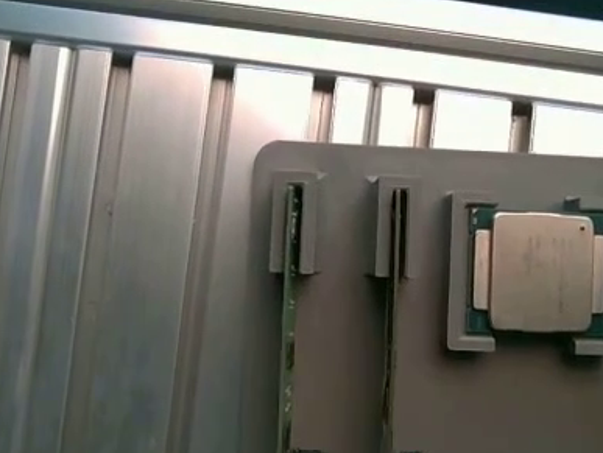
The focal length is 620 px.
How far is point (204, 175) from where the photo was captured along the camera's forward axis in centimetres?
24.3

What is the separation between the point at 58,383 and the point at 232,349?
0.068 metres

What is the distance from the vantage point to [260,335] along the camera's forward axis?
0.769 ft

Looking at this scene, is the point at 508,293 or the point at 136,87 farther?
the point at 136,87

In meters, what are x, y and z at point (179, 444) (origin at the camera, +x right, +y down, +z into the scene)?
(-0.046, 0.084, 0.236)

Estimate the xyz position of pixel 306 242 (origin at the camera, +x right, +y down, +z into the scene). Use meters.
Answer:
(0.002, 0.005, 0.210)

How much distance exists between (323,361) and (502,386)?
6.9cm

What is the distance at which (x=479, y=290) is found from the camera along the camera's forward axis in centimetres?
21.9

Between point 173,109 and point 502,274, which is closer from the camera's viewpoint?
point 502,274

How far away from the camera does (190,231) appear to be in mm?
241

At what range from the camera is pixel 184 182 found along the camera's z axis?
0.242m

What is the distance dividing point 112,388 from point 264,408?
5.9 cm

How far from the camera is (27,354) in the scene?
239mm

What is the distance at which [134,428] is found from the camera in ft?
0.776

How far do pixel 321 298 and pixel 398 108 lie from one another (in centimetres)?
8.1

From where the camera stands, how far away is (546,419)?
0.228 m

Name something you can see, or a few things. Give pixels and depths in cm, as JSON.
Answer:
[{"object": "grey fixture tray", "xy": [535, 428], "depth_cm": 22.8}]
